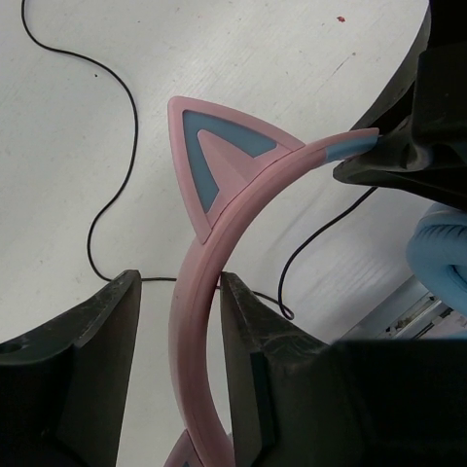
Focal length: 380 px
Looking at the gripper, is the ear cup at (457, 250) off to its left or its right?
Right.
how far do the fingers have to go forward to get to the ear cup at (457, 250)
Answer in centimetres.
1.7 centimetres.
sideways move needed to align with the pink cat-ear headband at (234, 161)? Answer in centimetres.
Right by 1.9 centimetres.
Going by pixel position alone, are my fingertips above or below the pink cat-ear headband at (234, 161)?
Below.
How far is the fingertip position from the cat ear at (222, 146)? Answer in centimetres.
5.5 centimetres.
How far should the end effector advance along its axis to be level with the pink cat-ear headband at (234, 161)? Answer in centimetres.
1.7 centimetres.
